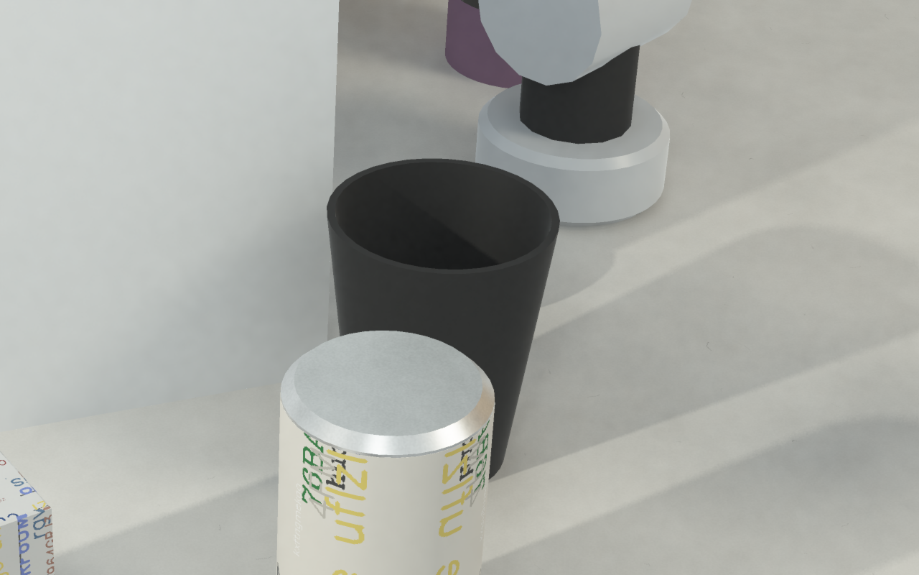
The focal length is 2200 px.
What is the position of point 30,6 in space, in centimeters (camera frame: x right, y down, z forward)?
(-14.9, -9.8, 76.3)

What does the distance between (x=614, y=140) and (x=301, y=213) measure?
212 millimetres

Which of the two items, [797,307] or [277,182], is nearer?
[277,182]

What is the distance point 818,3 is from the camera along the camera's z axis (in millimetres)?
1248

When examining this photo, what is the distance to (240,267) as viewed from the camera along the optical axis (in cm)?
85.2

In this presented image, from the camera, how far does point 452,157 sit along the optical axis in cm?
106.3

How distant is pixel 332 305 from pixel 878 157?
0.31 m

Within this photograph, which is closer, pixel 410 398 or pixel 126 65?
pixel 410 398

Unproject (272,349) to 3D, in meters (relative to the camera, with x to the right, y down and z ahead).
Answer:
(-0.075, 0.025, 0.878)

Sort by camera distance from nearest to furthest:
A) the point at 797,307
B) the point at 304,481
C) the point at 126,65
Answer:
the point at 304,481, the point at 126,65, the point at 797,307

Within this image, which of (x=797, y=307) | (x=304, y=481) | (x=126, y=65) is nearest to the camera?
(x=304, y=481)

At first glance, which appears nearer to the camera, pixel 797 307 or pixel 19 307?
pixel 19 307

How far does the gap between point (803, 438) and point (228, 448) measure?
0.748ft

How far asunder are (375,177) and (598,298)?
168mm

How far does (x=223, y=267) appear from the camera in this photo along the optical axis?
0.85 metres

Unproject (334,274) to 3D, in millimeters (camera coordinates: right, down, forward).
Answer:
(-45, -5, 802)

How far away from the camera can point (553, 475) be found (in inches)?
33.27

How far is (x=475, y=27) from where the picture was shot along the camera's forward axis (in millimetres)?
1122

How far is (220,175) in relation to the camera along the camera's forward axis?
827mm

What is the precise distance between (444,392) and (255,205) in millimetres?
195

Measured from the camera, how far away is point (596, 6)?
3.108ft

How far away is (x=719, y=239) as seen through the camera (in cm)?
101.0

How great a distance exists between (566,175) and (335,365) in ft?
1.10
